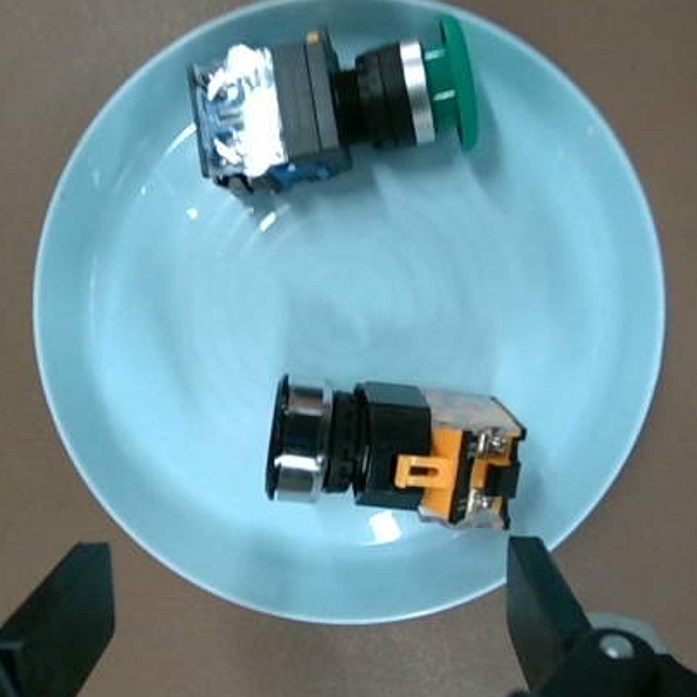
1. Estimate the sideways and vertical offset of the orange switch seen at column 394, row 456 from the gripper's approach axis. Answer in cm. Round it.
Go 2 centimetres to the right and 2 centimetres up.
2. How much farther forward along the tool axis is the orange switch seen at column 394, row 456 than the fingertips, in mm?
9 millimetres.
